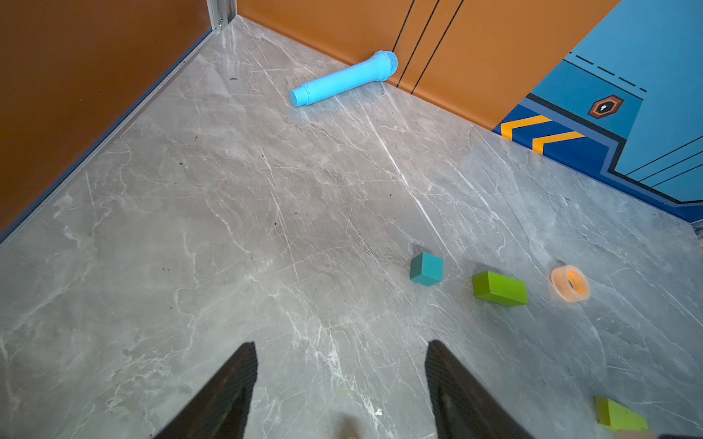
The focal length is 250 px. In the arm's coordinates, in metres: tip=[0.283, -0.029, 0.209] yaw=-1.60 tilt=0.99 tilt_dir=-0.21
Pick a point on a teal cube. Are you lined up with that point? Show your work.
Teal cube: at (427, 269)
Going straight down, the gripper lands at: (290, 358)
Offset right in the picture ≈ 0.159 m
Offset up in the picture ≈ 0.092 m
Picture right, in the arm's axes = (cos(yaw), sin(yaw)) = (cos(-1.60), sin(-1.60)) = (-0.029, -1.000)
Picture up, in the arm's axes = (-sin(yaw), cos(yaw)) = (1.000, -0.029)
Move = offset right × picture right + offset up × picture up = 0.159 × (-0.029, -1.000) + 0.092 × (1.000, -0.029) = (0.087, -0.162) m
New position = tip + move = (0.283, -0.029) + (0.087, -0.162) = (0.370, -0.191) m
Length of the move = √(0.087² + (-0.162)²) = 0.184 m
Lined up (within 0.02 m)? 0.184 ≥ 0.02, so no
